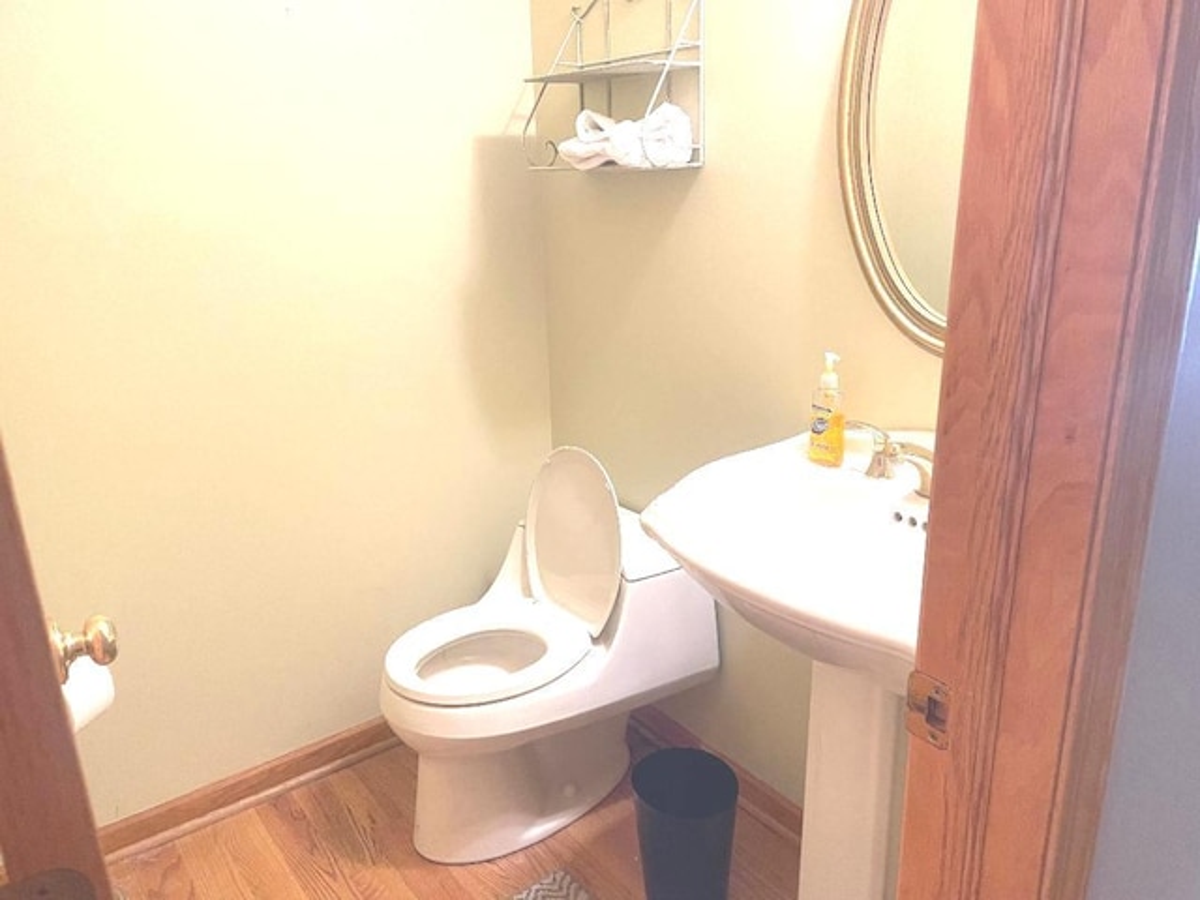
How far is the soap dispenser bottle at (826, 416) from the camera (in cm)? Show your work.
Edge pixels: (834, 352), (822, 466)
True size ≈ 18.5 cm
Size in pixels = √((834 − 822)² + (466 − 352)²) = 115 px
Focal length ≈ 940 px
Distance = focal length × true size ÷ size in pixels = 940 × 18.5 ÷ 115 = 151.2 cm
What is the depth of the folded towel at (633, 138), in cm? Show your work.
Edge pixels: (558, 144), (694, 139)
True size ≈ 24.5 cm
Size in pixels = √((694 − 558)² + (144 − 139)²) = 136 px
Distance = focal length × true size ÷ size in pixels = 940 × 24.5 ÷ 136 = 169.3 cm
